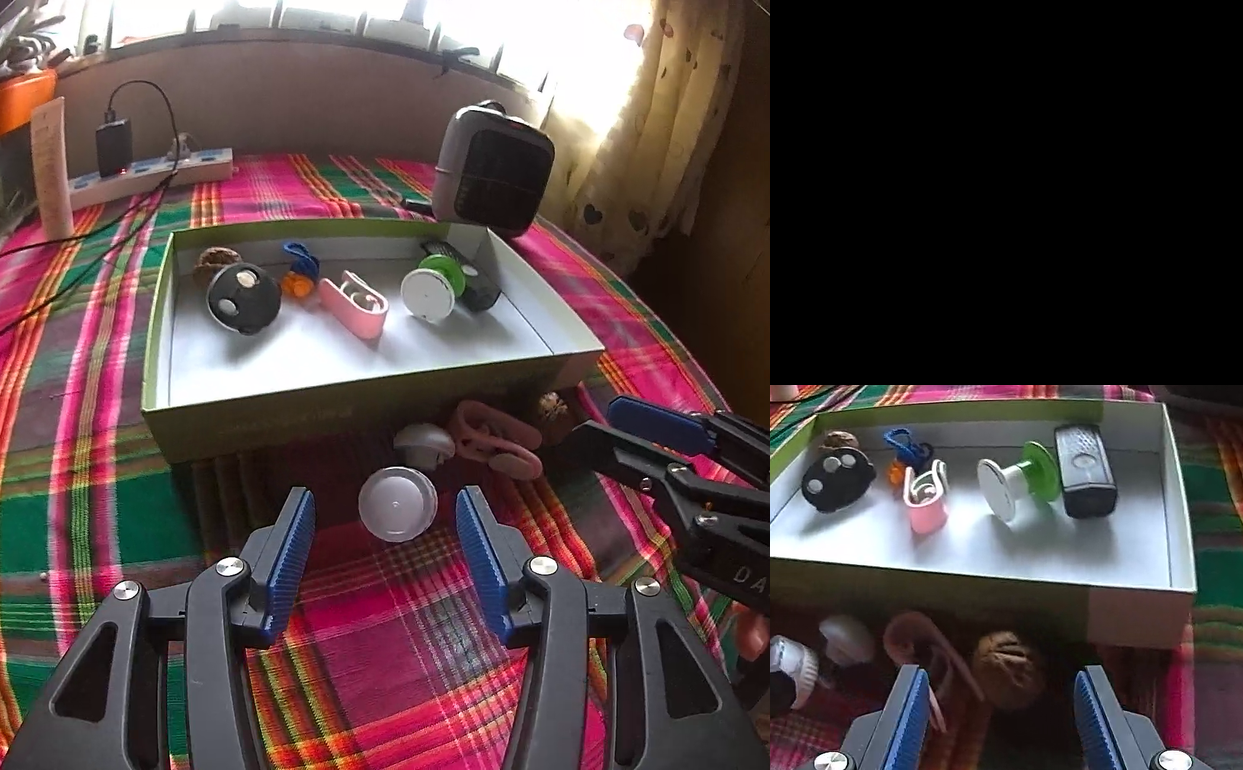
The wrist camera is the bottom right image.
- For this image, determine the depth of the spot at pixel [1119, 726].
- About 9.1 cm
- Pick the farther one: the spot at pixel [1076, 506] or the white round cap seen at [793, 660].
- The spot at pixel [1076, 506]
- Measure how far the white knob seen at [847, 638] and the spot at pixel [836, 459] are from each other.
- About 13.3 cm
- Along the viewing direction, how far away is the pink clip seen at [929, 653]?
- About 16.7 cm
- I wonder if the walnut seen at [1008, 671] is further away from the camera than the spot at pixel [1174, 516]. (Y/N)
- N
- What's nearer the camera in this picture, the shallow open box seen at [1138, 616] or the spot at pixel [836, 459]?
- The shallow open box seen at [1138, 616]
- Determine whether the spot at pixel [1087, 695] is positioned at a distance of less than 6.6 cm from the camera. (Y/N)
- N
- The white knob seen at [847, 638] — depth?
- About 16.4 cm
